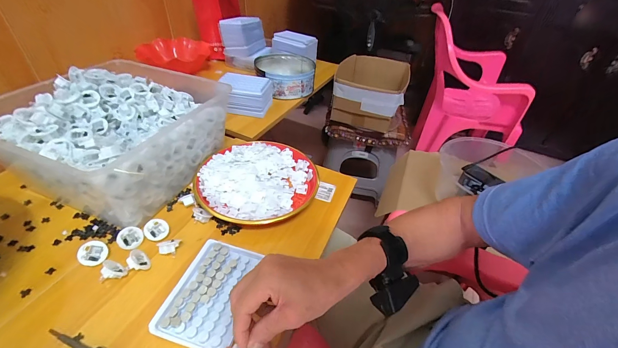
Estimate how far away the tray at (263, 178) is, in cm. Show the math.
Edge pixels: (192, 184), (318, 184)
Real size: about 23.6 cm
Size in pixels = 318 - 192 = 126 px
Focal length: about 280 px
Depth = focal length * real size / size in pixels = 280 * 23.6 / 126 = 52.4 cm
